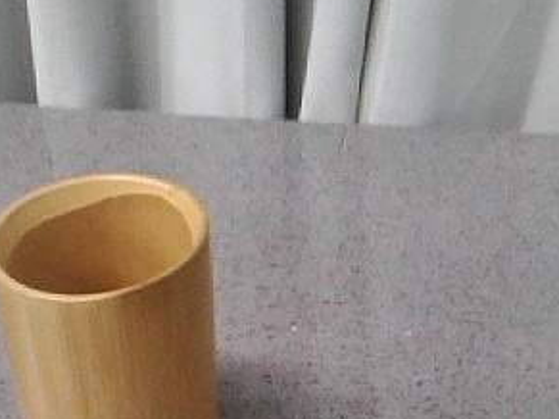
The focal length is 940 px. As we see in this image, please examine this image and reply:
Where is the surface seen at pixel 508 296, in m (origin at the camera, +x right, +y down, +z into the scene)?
(0.122, 0.047, 0.516)

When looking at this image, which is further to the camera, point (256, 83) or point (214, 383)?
point (256, 83)

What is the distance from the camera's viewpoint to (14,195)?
23.73 inches

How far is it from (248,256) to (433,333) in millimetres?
118

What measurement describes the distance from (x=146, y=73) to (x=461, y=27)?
232 mm

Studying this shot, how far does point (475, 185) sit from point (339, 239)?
4.22 inches

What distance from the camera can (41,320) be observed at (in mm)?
304

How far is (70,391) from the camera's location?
1.046 ft

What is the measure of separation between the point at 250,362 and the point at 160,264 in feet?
0.369

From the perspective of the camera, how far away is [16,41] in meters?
0.731

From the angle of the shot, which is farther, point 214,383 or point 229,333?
point 229,333

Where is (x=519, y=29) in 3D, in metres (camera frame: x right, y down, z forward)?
(0.163, -0.121, 0.673)

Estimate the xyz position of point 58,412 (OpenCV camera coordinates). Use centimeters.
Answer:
(-7.8, 7.1, 32.6)

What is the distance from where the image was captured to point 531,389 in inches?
17.86

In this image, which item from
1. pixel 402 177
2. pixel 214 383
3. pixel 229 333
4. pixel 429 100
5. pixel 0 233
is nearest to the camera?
pixel 0 233

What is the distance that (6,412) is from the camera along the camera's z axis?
434 millimetres

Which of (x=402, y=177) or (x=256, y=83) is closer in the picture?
(x=402, y=177)

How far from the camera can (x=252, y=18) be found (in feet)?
2.157

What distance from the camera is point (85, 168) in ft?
2.071

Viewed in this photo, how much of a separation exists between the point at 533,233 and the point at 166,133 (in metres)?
0.261

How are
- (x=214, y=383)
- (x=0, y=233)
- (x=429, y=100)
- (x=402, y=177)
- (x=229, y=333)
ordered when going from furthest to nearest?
(x=429, y=100)
(x=402, y=177)
(x=229, y=333)
(x=214, y=383)
(x=0, y=233)

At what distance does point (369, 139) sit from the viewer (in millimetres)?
665

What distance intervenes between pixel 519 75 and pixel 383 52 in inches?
4.11
